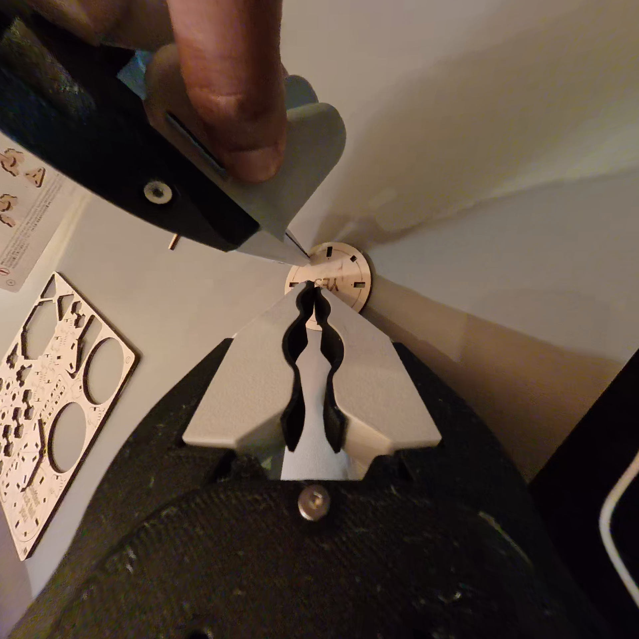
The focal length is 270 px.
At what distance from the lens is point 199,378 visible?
0.08 m

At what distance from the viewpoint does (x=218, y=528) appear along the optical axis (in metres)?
0.05

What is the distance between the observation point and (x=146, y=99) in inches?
2.55

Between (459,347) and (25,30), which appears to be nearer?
(25,30)

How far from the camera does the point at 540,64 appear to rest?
0.13 metres

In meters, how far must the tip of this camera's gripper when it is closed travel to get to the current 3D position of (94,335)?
0.22

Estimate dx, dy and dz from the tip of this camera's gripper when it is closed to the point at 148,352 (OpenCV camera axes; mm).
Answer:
(-130, 39, 51)

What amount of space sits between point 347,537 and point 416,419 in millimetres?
34

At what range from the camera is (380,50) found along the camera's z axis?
17.7cm

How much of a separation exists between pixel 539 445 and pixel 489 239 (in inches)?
3.55

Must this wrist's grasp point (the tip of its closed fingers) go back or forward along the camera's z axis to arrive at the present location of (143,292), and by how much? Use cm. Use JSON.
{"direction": "forward", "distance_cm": 6.9}

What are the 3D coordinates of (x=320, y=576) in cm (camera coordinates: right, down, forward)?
(0.0, 4.0, 4.2)

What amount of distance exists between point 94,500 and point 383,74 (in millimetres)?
243

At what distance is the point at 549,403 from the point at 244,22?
5.81 inches

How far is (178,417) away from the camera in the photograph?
70mm

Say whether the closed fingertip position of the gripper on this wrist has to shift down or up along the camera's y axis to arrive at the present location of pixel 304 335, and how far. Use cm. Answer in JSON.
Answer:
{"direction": "down", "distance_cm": 2.1}

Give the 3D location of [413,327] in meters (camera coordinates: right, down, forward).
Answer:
(0.046, 0.004, 0.132)

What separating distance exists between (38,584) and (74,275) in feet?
0.83

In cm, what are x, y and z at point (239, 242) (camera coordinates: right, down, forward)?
(-2.8, -2.7, 9.5)

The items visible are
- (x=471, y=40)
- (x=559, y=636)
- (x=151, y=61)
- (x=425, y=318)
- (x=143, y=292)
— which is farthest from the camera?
(x=143, y=292)

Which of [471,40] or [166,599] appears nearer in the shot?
[166,599]

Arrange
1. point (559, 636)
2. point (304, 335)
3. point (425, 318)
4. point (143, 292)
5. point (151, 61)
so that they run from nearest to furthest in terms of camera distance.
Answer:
1. point (559, 636)
2. point (151, 61)
3. point (304, 335)
4. point (425, 318)
5. point (143, 292)

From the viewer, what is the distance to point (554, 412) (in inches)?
4.11

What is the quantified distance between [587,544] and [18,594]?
36.3 centimetres

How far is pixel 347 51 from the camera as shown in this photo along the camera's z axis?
189mm

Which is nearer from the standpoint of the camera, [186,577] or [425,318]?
[186,577]

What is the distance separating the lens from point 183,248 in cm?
21.3
